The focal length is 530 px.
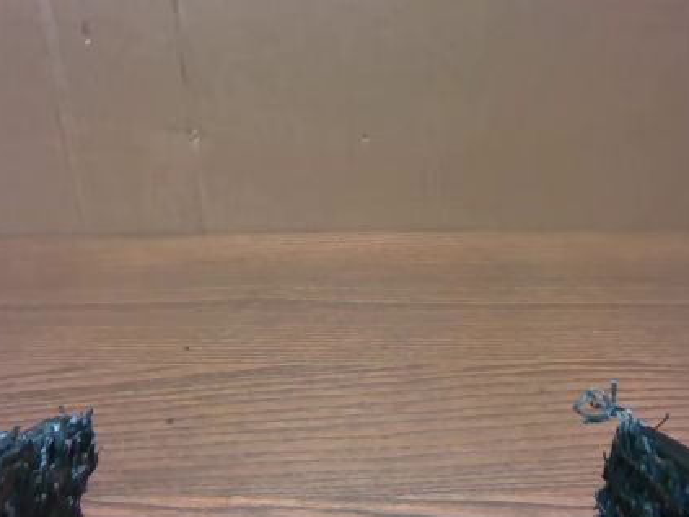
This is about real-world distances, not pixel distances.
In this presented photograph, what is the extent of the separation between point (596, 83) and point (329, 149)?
0.296 meters

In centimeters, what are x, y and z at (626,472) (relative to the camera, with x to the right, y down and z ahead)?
(4.8, 3.7, 9.0)

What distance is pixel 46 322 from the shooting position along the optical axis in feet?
1.547

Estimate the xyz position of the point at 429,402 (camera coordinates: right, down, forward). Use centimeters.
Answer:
(5.9, 10.0, 36.8)

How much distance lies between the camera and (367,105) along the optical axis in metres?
0.574

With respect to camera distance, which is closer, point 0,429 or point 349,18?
point 0,429

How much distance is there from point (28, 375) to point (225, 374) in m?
0.151

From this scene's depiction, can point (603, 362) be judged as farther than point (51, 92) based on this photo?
No

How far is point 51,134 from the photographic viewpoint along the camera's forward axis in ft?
1.958

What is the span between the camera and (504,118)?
0.575 m

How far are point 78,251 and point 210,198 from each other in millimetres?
160

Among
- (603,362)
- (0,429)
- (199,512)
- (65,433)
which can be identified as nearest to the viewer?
(65,433)

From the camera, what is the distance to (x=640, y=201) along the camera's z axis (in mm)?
612

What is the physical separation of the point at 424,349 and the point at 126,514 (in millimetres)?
235

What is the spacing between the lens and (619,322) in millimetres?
450

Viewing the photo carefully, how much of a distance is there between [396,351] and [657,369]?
0.197 m

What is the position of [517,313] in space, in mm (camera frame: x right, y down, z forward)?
(154, 49, 467)

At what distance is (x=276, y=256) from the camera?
581 millimetres

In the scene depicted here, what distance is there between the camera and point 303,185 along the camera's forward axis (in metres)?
0.615

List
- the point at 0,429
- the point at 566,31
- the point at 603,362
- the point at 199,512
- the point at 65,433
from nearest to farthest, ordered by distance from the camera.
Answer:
1. the point at 65,433
2. the point at 199,512
3. the point at 0,429
4. the point at 603,362
5. the point at 566,31

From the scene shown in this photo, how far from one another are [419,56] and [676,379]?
1.253ft

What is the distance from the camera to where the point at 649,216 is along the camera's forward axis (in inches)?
24.42

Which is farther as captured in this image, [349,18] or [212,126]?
[212,126]
